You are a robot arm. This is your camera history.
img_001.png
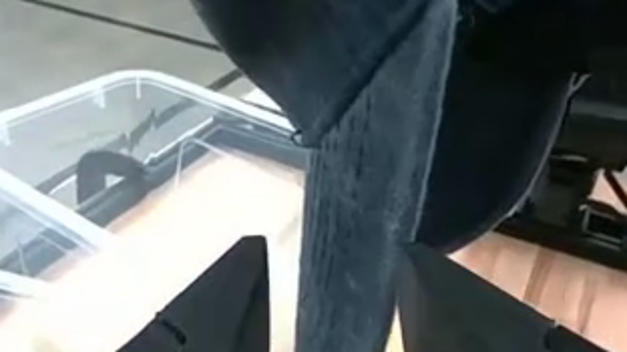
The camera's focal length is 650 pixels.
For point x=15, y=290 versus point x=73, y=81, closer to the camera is point x=15, y=290.
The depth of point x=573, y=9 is 20.4 cm.
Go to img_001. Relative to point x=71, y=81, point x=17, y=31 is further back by 48.4 cm.
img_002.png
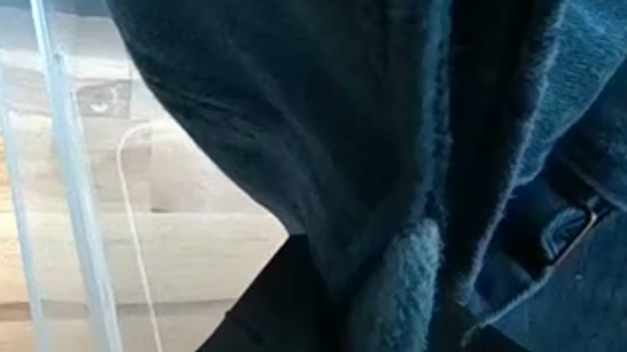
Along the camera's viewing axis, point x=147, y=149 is 28.5 cm out.
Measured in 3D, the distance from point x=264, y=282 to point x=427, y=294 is 2.4 cm.
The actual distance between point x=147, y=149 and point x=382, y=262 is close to 22.7 cm.
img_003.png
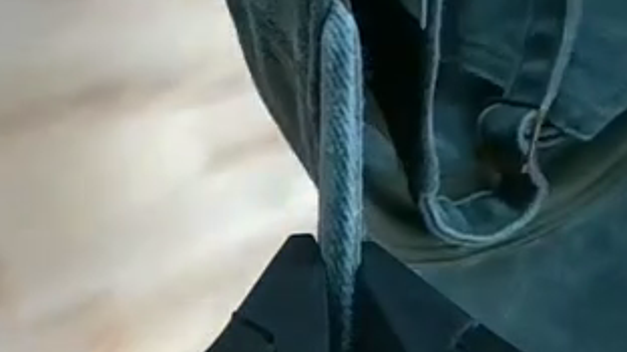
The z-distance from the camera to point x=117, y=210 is 35.7 cm.
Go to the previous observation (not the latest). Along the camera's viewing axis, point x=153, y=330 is 26.2 cm out.
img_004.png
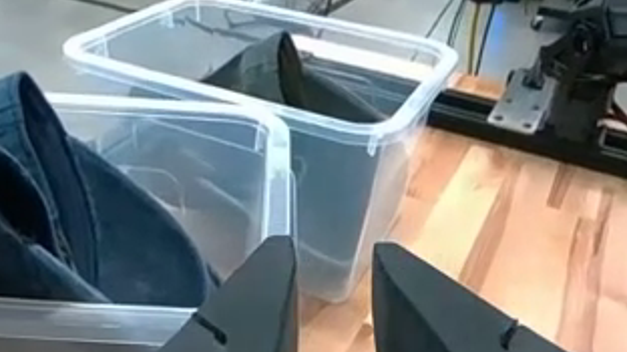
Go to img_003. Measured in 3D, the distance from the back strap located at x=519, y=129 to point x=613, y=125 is 2.8 cm.
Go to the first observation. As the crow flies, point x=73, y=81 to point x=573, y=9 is 307.6 cm.
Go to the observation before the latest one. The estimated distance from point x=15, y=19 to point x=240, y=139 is 14.5 cm.
